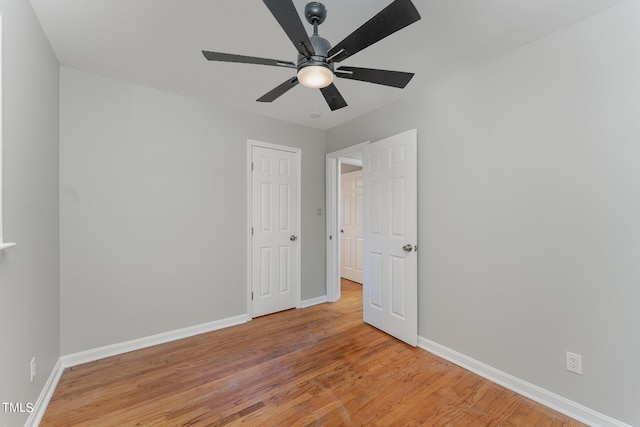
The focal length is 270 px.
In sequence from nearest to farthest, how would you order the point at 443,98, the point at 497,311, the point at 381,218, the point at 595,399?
the point at 595,399 < the point at 497,311 < the point at 443,98 < the point at 381,218

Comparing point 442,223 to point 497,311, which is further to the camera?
point 442,223

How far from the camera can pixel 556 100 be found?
5.98ft

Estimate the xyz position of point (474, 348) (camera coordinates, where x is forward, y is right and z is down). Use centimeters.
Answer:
(223, 129, 112)

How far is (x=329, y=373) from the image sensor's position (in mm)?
2164

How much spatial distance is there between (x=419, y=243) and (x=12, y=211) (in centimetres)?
290

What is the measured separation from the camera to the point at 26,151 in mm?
1579

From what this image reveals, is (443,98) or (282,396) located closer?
(282,396)

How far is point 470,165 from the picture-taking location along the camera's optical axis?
7.50 ft

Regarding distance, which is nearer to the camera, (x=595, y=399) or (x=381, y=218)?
(x=595, y=399)

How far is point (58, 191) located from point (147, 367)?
1.65 meters

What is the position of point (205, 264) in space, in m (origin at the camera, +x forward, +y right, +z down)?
(2.97, -1.27, 0.57)

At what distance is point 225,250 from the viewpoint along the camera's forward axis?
3115 mm

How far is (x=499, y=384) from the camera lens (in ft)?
6.70

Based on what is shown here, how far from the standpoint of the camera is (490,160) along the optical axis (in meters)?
2.16

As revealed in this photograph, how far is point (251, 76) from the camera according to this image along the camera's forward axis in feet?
7.97

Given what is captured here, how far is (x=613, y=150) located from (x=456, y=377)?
189 centimetres

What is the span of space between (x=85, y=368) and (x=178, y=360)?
0.72m

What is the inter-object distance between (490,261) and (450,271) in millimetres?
361

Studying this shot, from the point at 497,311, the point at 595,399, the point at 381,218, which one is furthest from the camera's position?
the point at 381,218

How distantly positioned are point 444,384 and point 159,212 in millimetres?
2963

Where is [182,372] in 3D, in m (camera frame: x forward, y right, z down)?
(2.20, -1.13, 1.31)

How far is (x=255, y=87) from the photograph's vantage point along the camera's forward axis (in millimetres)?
2645
